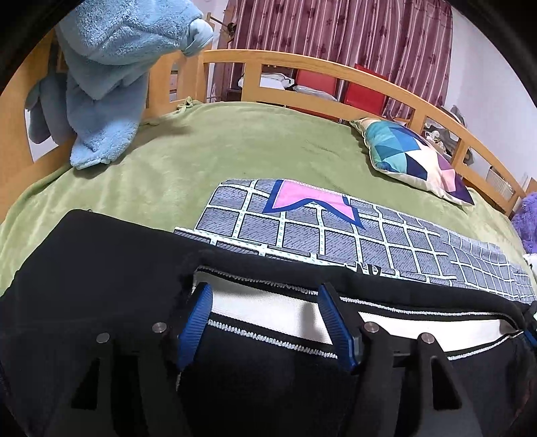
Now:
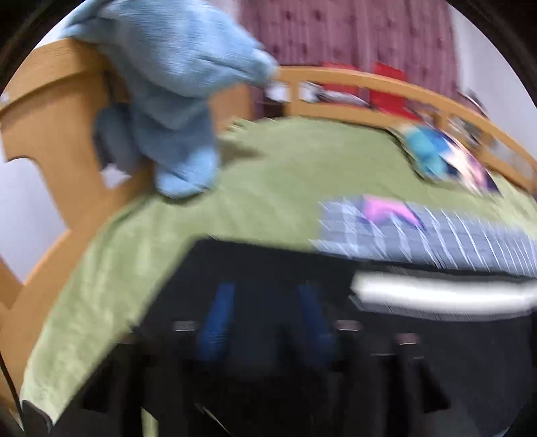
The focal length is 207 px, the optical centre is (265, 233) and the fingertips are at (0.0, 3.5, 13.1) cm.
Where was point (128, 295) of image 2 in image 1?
[14, 263]
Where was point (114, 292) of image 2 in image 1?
[6, 259]
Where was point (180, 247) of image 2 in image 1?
[60, 218]
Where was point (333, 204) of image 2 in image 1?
[238, 185]
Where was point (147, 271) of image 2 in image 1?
[33, 241]
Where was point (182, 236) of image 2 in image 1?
[70, 207]
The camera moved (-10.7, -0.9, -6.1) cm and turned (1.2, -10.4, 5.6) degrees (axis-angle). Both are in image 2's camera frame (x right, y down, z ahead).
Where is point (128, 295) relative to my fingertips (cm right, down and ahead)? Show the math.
In image 1: (14, 263)
Lens distortion: too large to triangulate
Depth ≈ 20.8 cm
Right of the camera ≈ -16.9 cm
Down from the camera ≈ 7.7 cm
From the fingertips = (right, down, depth) - fingertips = (-16.9, 7.7, 20.8) - (0.0, 3.5, 13.1) = (-16.9, 4.2, 7.7) cm
Between the fingers? no
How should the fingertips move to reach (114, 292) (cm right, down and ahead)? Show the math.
In image 1: (6, 259)
Lens distortion: too large to triangulate
Depth ≈ 20.8 cm
Right of the camera ≈ -19.4 cm
Down from the camera ≈ 7.6 cm
From the fingertips = (right, down, depth) - fingertips = (-19.4, 7.6, 20.8) - (0.0, 3.5, 13.1) = (-19.4, 4.1, 7.7) cm
Between the fingers? no
